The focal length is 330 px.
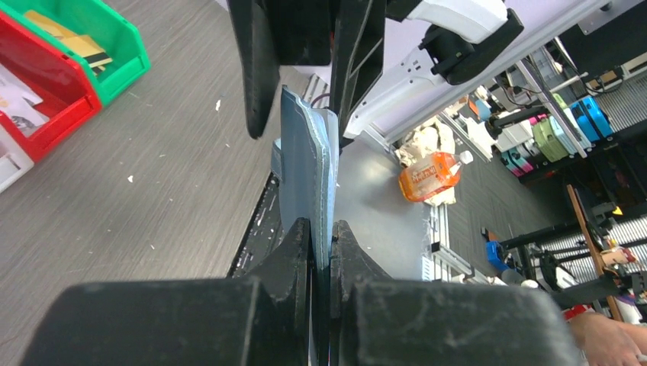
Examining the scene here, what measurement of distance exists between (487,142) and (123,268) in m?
1.475

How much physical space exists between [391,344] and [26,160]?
1.611 feet

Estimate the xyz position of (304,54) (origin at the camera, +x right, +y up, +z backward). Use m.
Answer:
(-0.013, 0.092, -0.232)

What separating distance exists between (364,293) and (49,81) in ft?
1.873

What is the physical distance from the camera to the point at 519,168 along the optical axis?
4.608 metres

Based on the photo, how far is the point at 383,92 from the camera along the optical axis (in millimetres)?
561

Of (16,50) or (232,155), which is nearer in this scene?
(16,50)

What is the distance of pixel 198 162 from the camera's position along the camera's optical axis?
563mm

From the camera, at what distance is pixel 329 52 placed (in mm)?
231

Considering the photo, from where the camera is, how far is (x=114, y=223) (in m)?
0.439

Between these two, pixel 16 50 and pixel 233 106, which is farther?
pixel 233 106

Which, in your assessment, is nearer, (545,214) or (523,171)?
(523,171)

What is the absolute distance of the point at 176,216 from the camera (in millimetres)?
498

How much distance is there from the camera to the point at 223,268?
511 millimetres

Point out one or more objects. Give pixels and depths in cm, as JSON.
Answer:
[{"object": "red bin", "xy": [53, 114], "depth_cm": 44.0}]

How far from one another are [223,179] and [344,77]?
1.457 ft

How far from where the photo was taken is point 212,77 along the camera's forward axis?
66.6 cm

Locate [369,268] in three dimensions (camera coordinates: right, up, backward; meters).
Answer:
(0.013, -0.022, -0.089)
